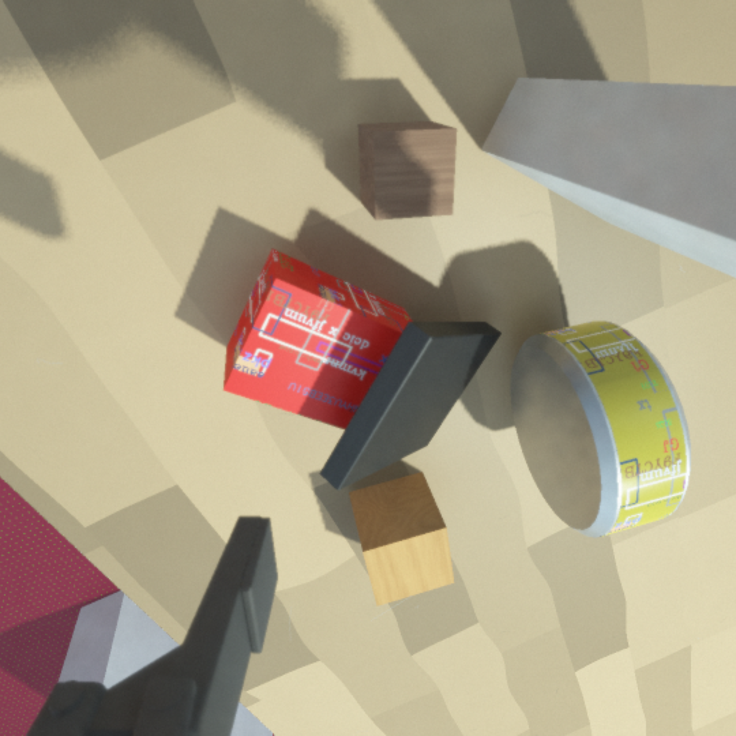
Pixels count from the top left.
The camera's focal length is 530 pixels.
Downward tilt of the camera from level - 59 degrees
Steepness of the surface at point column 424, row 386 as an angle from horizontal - 42 degrees
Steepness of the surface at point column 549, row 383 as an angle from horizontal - 90 degrees
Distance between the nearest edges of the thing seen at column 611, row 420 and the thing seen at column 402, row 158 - 6 centimetres
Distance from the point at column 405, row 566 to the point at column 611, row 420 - 12 centimetres
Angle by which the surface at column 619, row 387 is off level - 55 degrees
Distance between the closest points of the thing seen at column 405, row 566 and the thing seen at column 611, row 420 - 5 centimetres
